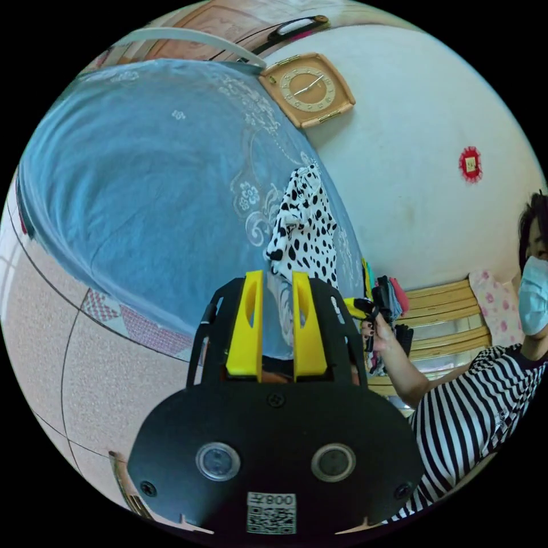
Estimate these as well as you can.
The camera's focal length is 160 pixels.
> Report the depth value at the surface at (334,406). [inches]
1.7 inches.
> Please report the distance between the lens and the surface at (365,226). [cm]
118.9 centimetres.
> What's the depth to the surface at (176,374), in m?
0.565 metres.
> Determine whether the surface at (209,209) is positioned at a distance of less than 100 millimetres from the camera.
No.
